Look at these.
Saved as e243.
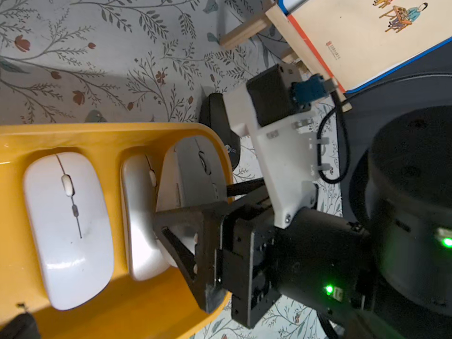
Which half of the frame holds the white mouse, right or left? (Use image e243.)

left

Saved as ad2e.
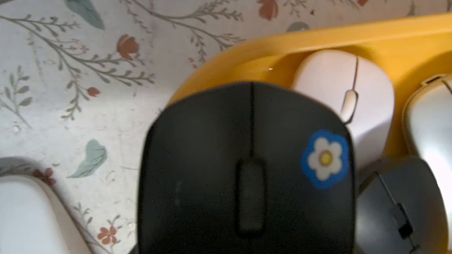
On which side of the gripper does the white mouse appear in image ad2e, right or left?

right

